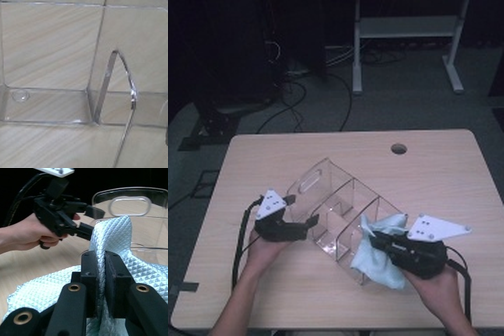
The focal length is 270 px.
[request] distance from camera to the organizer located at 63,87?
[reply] Approx. 0.257 m
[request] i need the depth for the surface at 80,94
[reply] Approx. 0.251 m
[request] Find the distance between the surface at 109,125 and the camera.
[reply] Approx. 0.227 m
